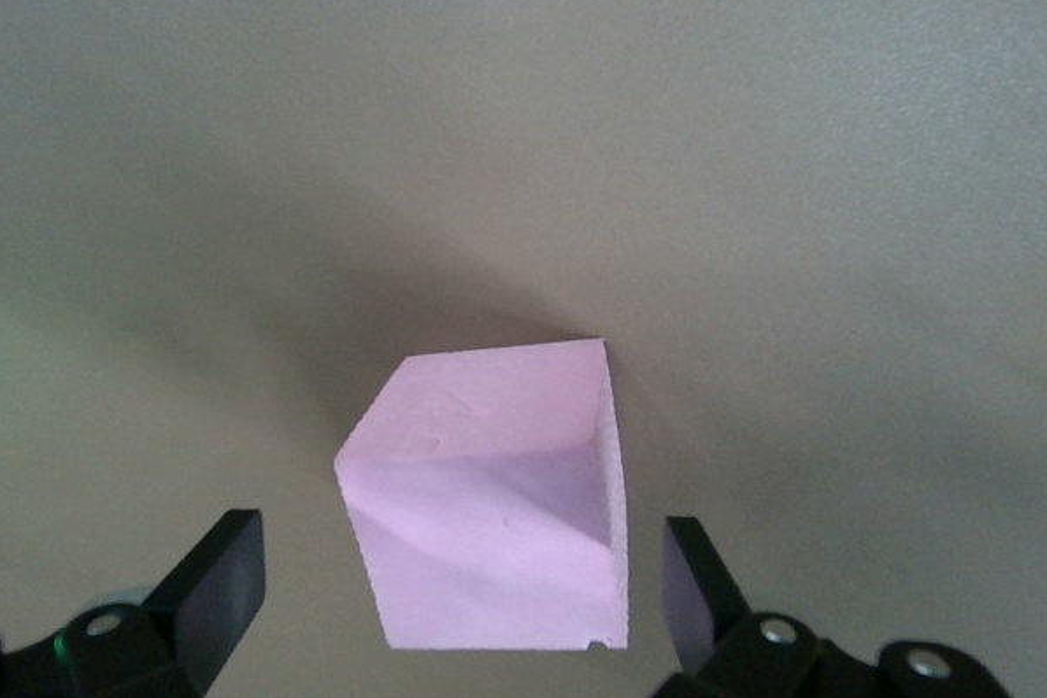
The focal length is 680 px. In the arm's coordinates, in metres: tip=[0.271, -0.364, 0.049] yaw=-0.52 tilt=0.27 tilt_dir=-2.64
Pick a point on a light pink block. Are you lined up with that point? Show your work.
Light pink block: pixel (479, 469)
Where the gripper would land: (464, 550)
Offset right in the picture ≈ 0.004 m
Offset up in the picture ≈ 0.023 m
Picture right, in the arm's axes = (cos(yaw), sin(yaw)) = (cos(-0.52), sin(-0.52)) = (0.868, -0.497)
Picture up, in the arm's axes = (-sin(yaw), cos(yaw)) = (0.497, 0.868)
Move = offset right × picture right + offset up × picture up = 0.004 × (0.868, -0.497) + 0.023 × (0.497, 0.868) = (0.015, 0.018) m
Goal = tip + move = (0.271, -0.364) + (0.015, 0.018) = (0.286, -0.346) m
Length of the move = √(0.015² + 0.018²) = 0.023 m
Lined up (within 0.02 m)? 0.023 ≥ 0.02, so no
